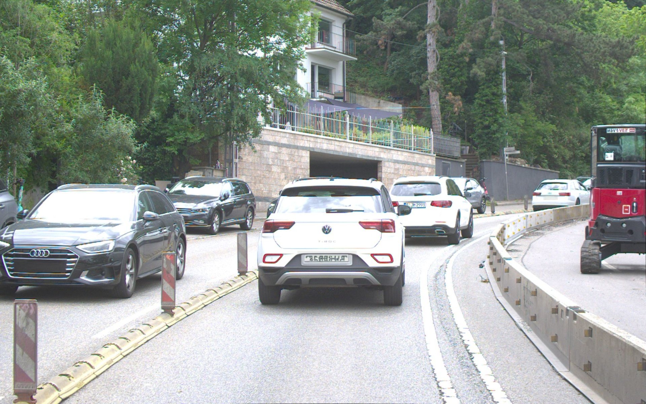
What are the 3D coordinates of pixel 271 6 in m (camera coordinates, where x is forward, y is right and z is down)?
(38.57, -1.66, -6.37)

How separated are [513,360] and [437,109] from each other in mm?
59008

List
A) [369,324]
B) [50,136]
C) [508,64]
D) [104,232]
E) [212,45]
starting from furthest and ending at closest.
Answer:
[508,64], [212,45], [50,136], [104,232], [369,324]

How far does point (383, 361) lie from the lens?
393 inches

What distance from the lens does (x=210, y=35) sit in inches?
1578

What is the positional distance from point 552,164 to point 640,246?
167 ft

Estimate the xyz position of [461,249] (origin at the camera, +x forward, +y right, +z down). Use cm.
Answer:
(2582, 314, 114)

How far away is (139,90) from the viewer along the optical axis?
104 ft

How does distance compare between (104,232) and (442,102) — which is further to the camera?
(442,102)

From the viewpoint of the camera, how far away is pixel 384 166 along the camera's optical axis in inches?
2298

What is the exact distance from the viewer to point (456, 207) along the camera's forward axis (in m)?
26.6

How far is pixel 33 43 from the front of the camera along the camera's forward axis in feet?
89.4

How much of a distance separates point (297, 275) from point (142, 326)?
6.47 feet

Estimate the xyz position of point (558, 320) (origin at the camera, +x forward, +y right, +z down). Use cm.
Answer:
(1036, 213, 109)

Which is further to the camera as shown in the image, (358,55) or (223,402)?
(358,55)

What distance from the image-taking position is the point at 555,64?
6880cm

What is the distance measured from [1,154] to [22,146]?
22.7 inches

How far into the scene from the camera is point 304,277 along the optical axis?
1314 cm

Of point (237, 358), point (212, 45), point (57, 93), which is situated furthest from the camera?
point (212, 45)

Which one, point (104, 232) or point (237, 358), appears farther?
point (104, 232)

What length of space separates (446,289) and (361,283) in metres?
3.70

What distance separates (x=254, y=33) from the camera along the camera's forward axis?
134ft

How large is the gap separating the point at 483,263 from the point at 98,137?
12.7m
